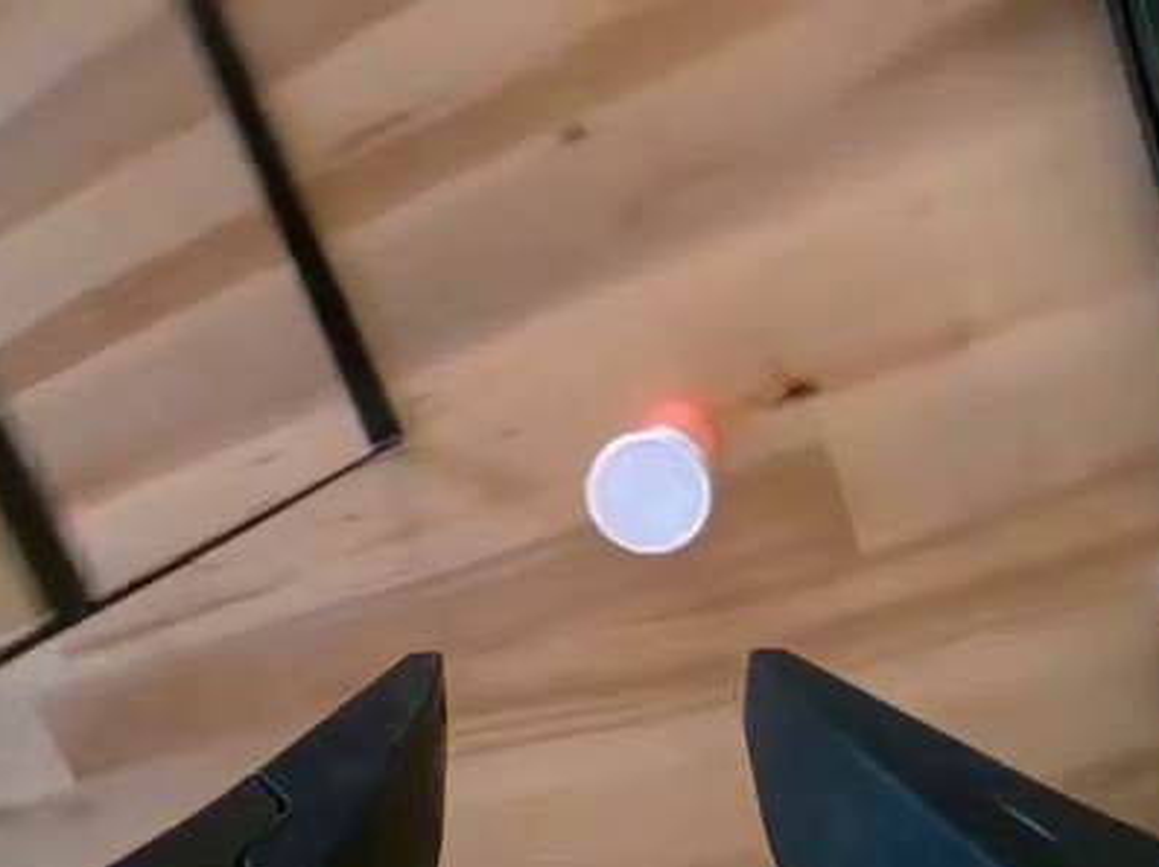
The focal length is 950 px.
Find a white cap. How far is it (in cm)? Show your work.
Position in the image: (649, 488)
Opposite edges: (649, 430), (649, 553)
Size in pixels = 553 - 430 = 123 px
Real size ≈ 2.7 cm
Depth = focal length · real size / size in pixels = 950 · 2.7 / 123 = 20.9 cm
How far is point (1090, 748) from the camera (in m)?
0.259
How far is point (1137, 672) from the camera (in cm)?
25.0
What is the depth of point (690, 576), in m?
0.274
